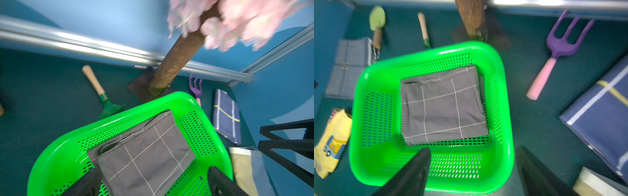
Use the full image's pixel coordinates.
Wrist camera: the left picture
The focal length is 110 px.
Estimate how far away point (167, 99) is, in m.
0.279
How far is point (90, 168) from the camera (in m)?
0.233
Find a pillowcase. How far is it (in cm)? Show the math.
Position in the image: (144, 157)
Endpoints: (104, 184), (186, 140)
Span in the image = √((186 - 104)² + (184 - 140)²) = 93 px
Actual span ≈ 22.6 cm
Depth = focal length · actual span / span in the image = 110 · 22.6 / 93 = 26.7 cm
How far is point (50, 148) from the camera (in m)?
0.151
